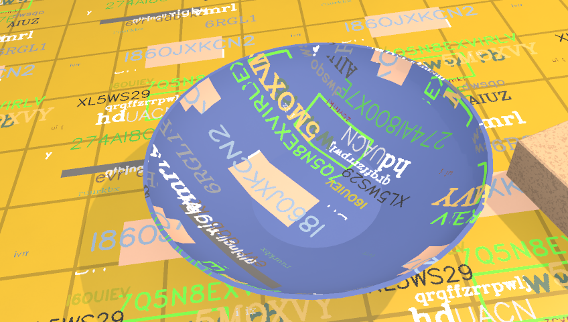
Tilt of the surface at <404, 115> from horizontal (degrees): 38
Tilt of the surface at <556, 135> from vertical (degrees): 90
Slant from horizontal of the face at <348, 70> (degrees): 43
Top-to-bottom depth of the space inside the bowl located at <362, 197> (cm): 3.8
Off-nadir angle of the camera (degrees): 43
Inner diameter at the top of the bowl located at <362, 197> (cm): 16.2
